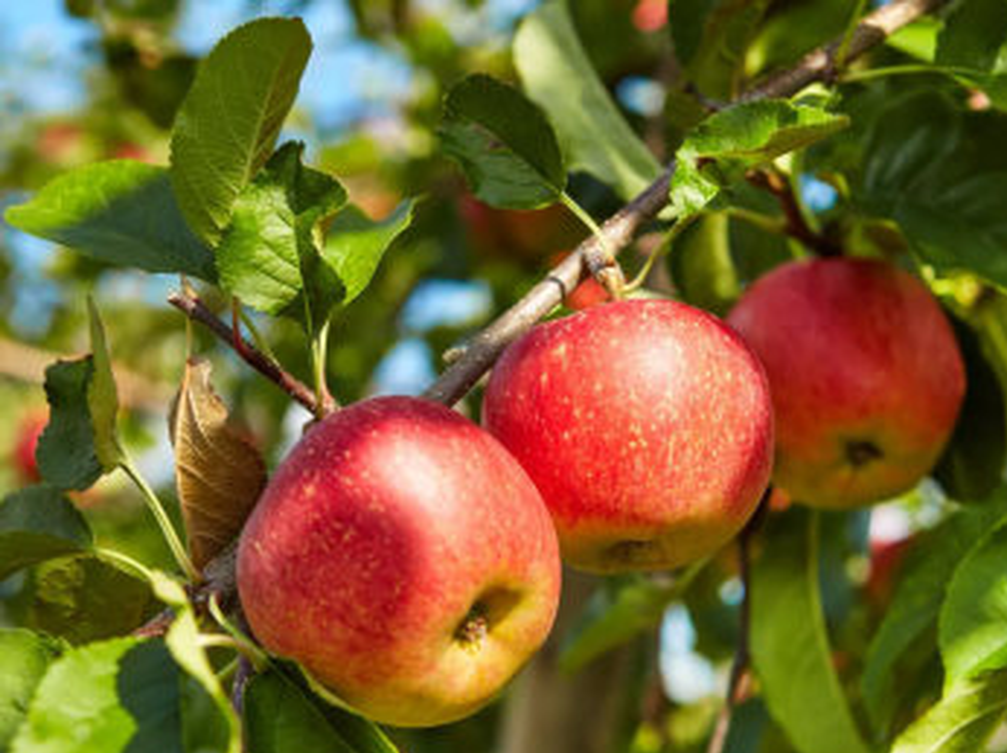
> Would the ripe red apple @ 403,562 go between two walls 10 cm apart? Reply YES or NO.
YES.
> please estimate depth for the apple cluster
In centimeters, please.
Around 48.2 cm.
> Let me know the depth of the leaf @ 801,649. In centimeters, please.
Around 68.7 cm.
